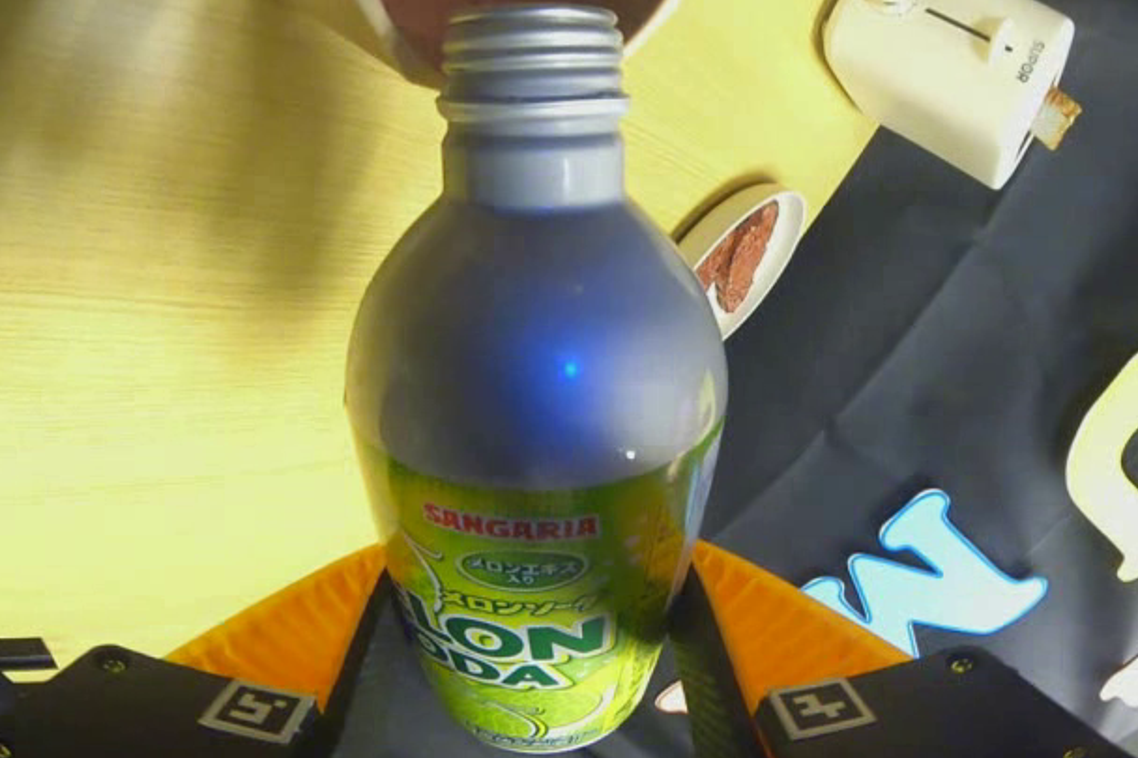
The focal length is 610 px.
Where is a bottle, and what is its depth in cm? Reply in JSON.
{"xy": [536, 343], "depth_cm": 7.9}
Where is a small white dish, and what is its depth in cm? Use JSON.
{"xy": [744, 203], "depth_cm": 42.5}
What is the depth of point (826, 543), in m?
0.664
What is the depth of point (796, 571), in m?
0.680
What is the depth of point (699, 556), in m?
0.129
